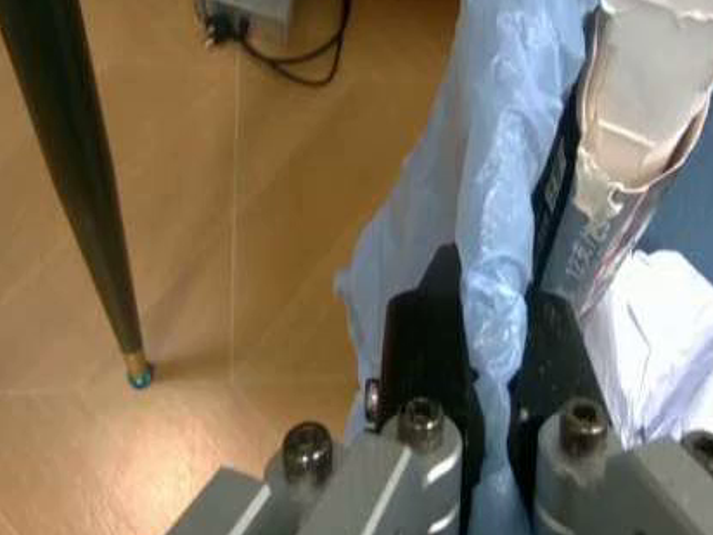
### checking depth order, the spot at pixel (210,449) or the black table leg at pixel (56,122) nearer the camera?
The black table leg at pixel (56,122).

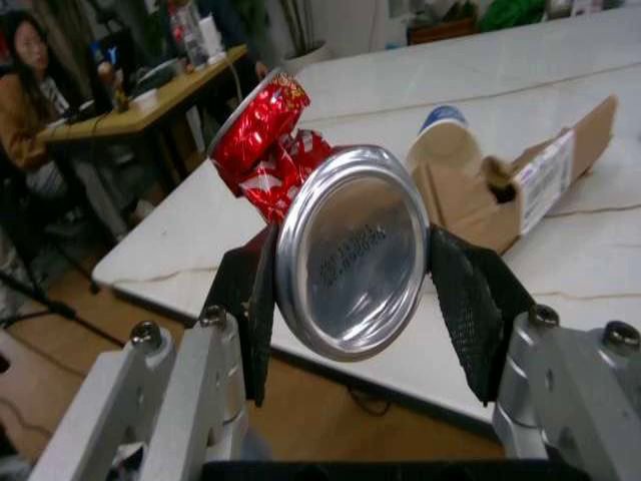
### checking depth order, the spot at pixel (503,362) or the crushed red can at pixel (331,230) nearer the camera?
The spot at pixel (503,362).

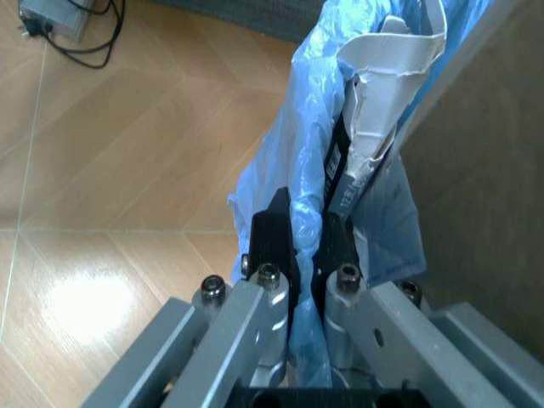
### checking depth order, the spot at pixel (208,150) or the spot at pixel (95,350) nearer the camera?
The spot at pixel (95,350).

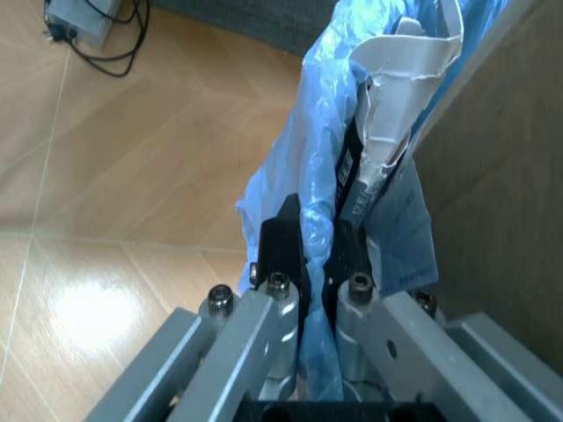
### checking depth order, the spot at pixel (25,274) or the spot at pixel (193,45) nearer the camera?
The spot at pixel (25,274).

